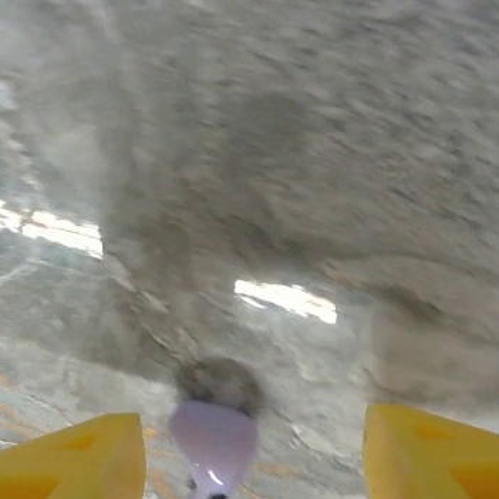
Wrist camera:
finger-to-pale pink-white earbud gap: 1.1 cm
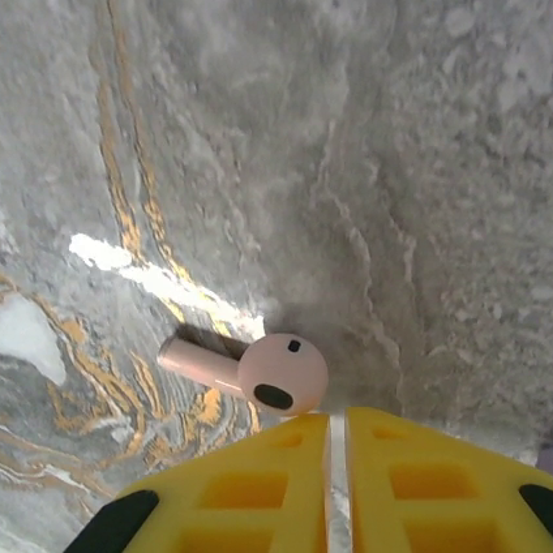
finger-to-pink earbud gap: 1.6 cm
